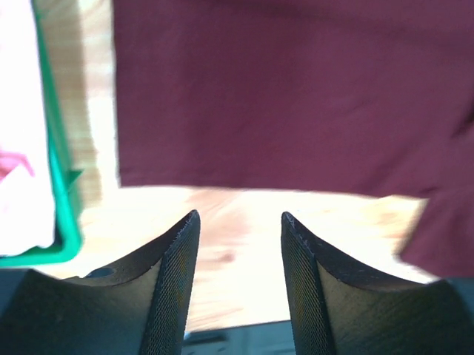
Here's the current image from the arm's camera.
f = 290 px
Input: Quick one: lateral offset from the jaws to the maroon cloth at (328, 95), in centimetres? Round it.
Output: right 8 cm
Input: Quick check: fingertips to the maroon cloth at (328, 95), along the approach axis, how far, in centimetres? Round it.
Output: 16 cm
